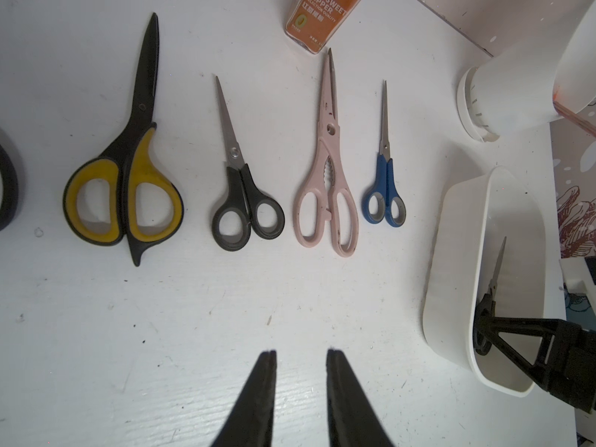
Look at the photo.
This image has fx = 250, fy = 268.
(1) I'd like the distance from the camera to pixel (334, 414). Tell me briefly.
Solution: Somewhere near 76 millimetres.
(2) I'd like the distance from the camera to pixel (472, 185). Tell me briefly.
Solution: Somewhere near 311 millimetres.
(3) I'd like the distance from the camera to pixel (307, 34). Tell me briefly.
Solution: Somewhere near 246 millimetres.
(4) I'd like the distance from the camera to pixel (380, 365). Tell me briefly.
Solution: Somewhere near 277 millimetres.
(5) I'd like the distance from the camera to pixel (568, 283). Tell me briefly.
Solution: Somewhere near 255 millimetres.
(6) I'd like the distance from the camera to pixel (512, 418). Tell me briefly.
Solution: Somewhere near 391 millimetres.
(7) Say the depth of pixel (154, 57). Tell me briefly.
Solution: About 193 millimetres from the camera.
(8) Determine the distance from pixel (334, 414) to pixel (472, 185). Tell me briefly.
Solution: Roughly 330 millimetres in a straight line.
